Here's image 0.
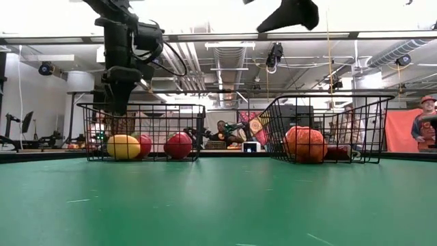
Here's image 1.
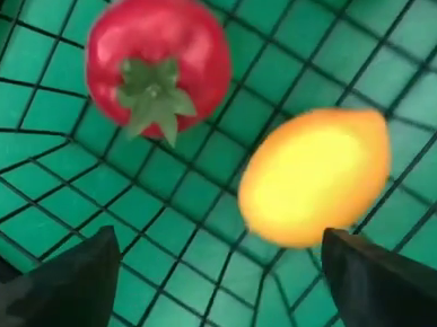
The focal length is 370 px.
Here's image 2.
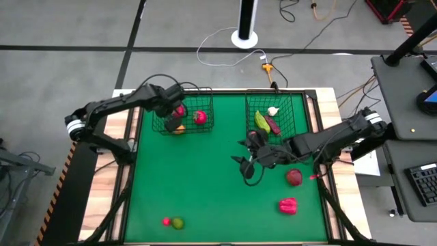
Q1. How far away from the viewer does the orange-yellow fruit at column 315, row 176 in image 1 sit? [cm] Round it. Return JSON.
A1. {"estimate_cm": 15}

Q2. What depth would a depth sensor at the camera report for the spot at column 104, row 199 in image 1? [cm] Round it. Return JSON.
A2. {"estimate_cm": 22}

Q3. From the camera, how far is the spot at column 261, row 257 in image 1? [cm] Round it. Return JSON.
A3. {"estimate_cm": 21}

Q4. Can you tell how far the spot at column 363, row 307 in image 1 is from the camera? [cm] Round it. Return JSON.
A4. {"estimate_cm": 9}

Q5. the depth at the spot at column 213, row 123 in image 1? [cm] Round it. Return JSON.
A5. {"estimate_cm": 21}

